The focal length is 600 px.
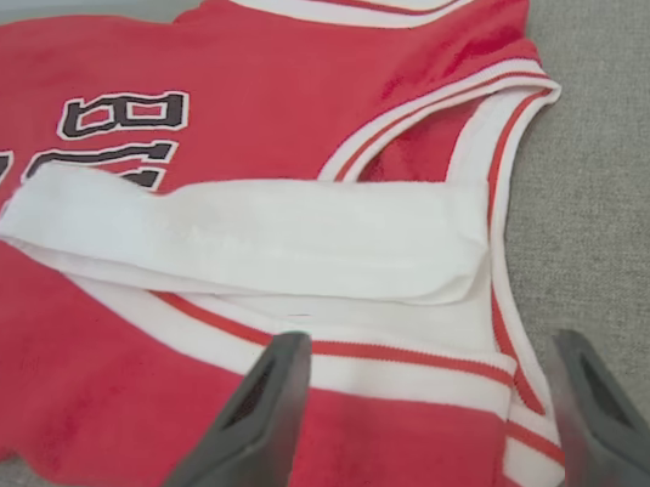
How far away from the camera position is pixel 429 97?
0.688 ft

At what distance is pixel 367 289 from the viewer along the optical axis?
15.3 centimetres

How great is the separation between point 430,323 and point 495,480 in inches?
1.63

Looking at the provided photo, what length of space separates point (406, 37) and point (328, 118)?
5.4 centimetres

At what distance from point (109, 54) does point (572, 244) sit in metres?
0.225

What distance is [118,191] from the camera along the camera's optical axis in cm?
18.2

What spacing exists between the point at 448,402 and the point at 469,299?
0.029m

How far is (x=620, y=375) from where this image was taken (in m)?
0.132

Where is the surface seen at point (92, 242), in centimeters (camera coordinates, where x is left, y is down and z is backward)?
(6.1, 0.0, -17.5)

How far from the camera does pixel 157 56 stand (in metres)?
0.278

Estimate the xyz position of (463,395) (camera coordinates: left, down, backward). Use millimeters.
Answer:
(-31, 35, -131)

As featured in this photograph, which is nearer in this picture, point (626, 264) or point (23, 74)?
point (626, 264)

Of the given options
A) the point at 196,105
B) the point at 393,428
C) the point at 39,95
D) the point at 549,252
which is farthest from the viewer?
the point at 39,95

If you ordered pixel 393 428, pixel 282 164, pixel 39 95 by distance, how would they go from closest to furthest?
pixel 393 428 < pixel 282 164 < pixel 39 95

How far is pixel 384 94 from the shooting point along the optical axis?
0.716 feet

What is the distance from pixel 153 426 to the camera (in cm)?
15.6

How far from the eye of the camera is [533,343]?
14.4cm

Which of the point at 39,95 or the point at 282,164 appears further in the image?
the point at 39,95

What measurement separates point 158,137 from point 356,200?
0.327ft

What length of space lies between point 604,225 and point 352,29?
0.144 metres

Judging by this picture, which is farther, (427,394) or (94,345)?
(94,345)

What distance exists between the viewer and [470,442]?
124mm

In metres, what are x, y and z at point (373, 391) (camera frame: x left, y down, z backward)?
(-0.011, 0.035, -0.139)
